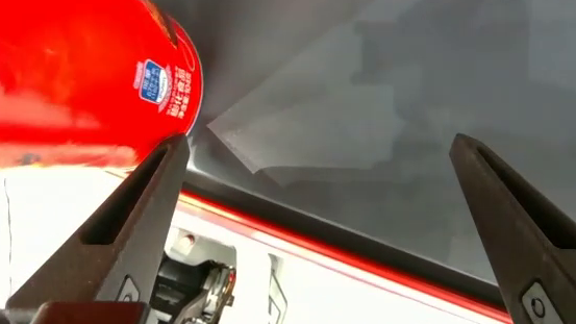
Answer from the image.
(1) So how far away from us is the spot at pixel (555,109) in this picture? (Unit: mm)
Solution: 129 millimeters
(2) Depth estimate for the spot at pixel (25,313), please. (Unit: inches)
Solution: 2.4 inches
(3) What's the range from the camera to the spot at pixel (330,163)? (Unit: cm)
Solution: 13.3 centimeters
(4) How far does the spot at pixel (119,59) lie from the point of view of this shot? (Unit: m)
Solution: 0.086 meters
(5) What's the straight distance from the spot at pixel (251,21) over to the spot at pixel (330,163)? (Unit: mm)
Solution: 64 millimeters
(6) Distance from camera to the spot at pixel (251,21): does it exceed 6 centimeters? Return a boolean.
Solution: True
